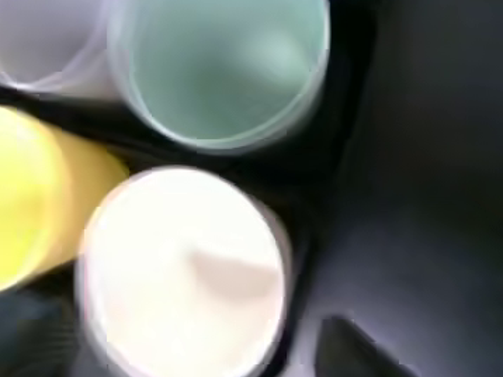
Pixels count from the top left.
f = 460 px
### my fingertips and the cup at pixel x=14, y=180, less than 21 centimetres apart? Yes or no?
Yes

